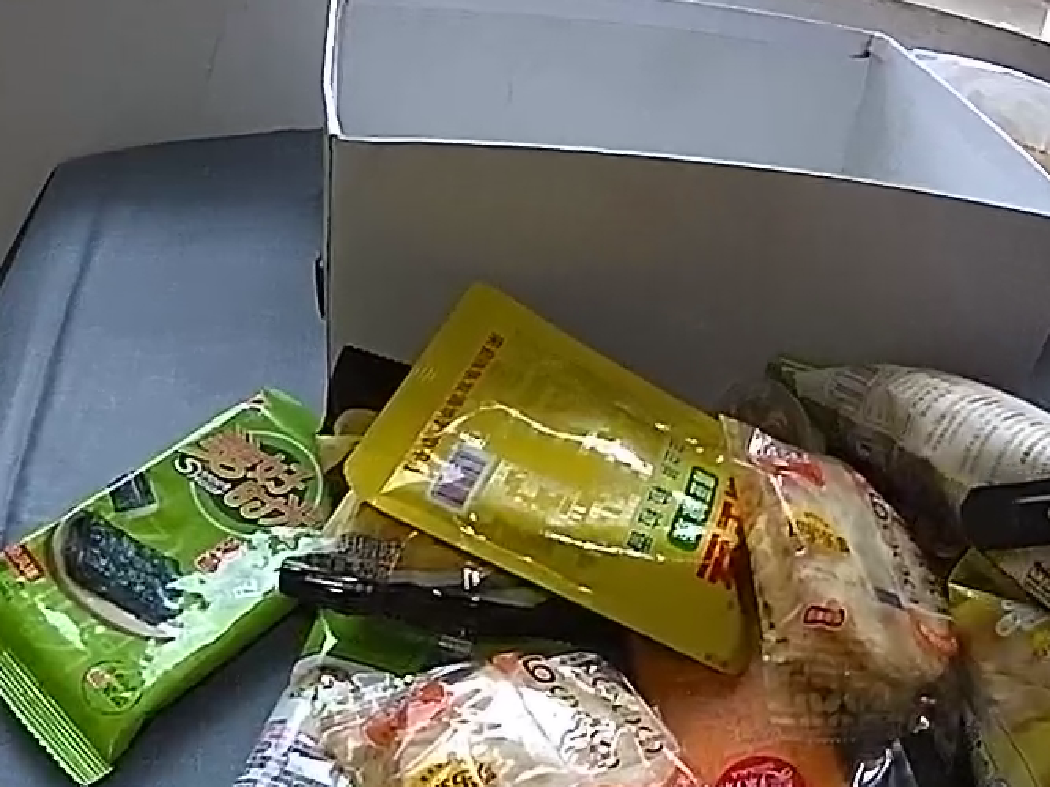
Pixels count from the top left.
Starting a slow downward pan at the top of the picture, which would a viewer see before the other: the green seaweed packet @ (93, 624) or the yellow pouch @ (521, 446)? The yellow pouch.
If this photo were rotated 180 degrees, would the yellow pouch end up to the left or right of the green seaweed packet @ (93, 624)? Left.
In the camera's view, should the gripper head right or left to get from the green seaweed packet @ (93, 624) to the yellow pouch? Right.
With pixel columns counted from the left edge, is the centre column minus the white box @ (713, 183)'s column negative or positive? Negative.
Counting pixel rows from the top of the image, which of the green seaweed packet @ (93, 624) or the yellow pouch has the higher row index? The green seaweed packet.
